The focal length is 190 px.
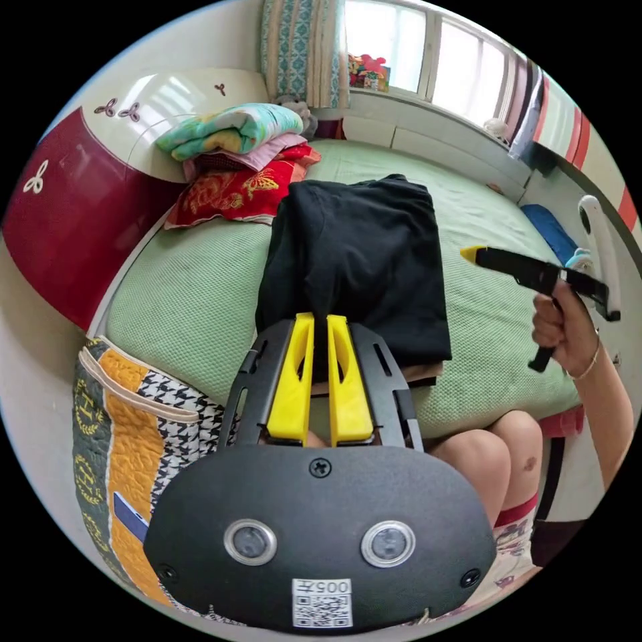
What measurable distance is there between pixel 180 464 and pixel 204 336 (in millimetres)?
286

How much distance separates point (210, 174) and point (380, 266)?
2.381ft

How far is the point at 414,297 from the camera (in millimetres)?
313

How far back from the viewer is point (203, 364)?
1.084ft

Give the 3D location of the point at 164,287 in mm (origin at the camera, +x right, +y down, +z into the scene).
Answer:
(-440, -109, 399)

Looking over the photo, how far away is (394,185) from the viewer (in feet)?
1.10

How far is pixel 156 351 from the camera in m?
0.32

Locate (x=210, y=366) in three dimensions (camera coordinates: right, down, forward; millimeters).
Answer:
(-229, 79, 331)

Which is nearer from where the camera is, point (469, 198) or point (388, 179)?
point (388, 179)

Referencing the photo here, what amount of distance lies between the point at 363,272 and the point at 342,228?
0.335ft

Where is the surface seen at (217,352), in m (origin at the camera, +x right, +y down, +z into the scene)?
(-0.218, 0.051, 0.343)

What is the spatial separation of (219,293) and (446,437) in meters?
0.66

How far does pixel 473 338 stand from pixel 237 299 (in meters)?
0.59

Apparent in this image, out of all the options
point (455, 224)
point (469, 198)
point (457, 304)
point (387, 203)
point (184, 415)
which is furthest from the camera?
point (469, 198)

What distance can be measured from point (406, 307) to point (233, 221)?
23.58 inches

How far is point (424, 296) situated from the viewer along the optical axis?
320 mm

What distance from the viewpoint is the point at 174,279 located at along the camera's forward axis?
412 millimetres

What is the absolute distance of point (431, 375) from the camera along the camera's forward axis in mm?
318

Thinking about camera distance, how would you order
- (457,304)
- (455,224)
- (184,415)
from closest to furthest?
(184,415)
(457,304)
(455,224)

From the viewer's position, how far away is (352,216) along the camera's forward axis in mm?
315

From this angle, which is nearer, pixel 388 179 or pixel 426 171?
pixel 388 179

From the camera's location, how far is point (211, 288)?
404 mm

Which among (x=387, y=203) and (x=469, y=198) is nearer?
(x=387, y=203)
